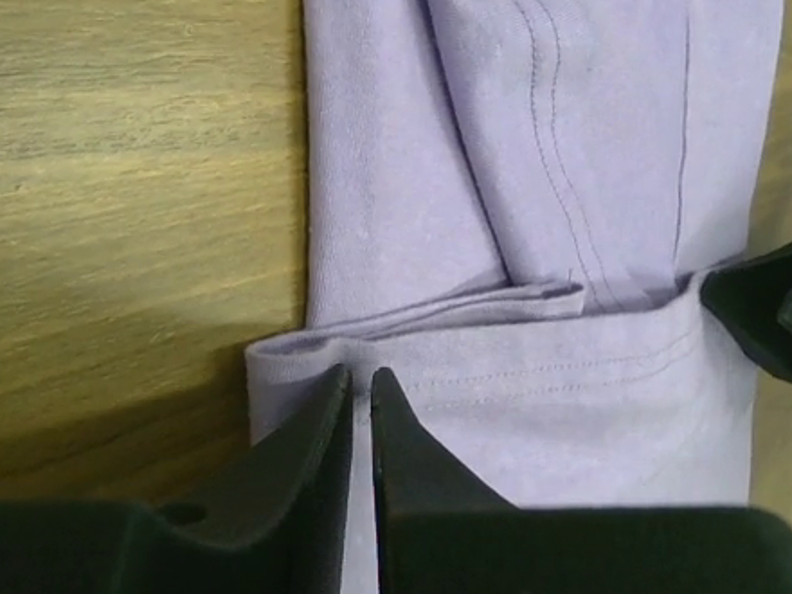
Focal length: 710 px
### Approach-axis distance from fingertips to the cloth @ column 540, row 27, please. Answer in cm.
around 8.1 centimetres

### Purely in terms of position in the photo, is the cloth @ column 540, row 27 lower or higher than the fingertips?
higher

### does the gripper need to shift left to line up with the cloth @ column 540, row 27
no

